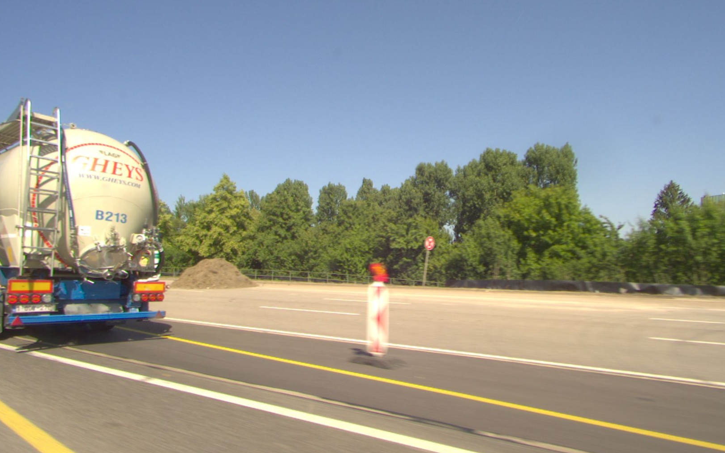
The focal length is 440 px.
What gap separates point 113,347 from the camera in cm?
764

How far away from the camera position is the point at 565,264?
30.0 m

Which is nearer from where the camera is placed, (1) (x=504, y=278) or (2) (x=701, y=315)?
(2) (x=701, y=315)

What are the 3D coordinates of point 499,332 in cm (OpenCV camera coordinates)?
(333, 247, 1046)

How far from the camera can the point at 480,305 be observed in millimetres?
16330

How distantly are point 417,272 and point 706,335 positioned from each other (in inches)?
1016

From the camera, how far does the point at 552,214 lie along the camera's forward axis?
31.2 meters

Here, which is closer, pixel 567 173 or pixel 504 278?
pixel 504 278

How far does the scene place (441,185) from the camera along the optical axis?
73815 mm

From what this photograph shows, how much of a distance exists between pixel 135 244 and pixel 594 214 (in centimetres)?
3167

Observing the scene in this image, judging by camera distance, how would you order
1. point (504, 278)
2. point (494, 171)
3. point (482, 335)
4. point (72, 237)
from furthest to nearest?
point (494, 171)
point (504, 278)
point (482, 335)
point (72, 237)

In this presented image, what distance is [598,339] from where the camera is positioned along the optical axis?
9.52 m

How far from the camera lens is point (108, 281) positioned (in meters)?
9.12

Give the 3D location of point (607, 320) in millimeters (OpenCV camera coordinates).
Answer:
(7049, 2597, 12267)

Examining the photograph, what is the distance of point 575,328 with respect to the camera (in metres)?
10.9

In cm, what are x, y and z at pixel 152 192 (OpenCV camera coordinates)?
(-354, -55, 761)

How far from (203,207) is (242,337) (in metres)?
47.6

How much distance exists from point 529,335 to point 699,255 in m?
18.4

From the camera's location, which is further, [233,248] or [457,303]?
[233,248]

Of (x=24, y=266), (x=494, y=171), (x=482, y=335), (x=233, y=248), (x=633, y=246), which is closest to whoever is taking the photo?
(x=24, y=266)

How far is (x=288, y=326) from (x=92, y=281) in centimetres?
490

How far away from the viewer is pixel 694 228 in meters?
22.9

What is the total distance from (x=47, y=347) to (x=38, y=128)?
3.66 m
